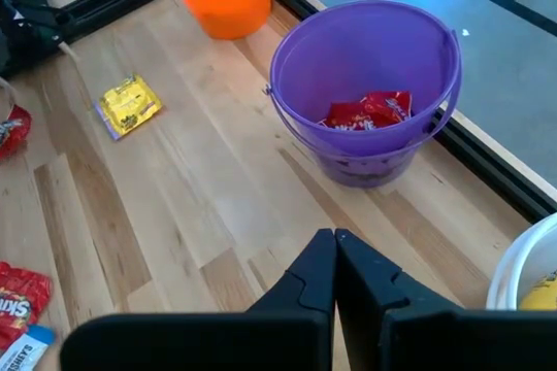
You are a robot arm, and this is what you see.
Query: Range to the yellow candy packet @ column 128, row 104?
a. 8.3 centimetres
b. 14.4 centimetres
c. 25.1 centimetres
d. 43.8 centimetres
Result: d
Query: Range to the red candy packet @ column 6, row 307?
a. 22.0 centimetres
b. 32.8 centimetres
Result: b
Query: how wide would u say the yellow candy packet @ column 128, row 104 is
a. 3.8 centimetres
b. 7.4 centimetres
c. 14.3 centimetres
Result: b
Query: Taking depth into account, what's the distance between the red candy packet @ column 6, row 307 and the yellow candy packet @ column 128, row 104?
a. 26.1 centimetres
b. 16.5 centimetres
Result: a
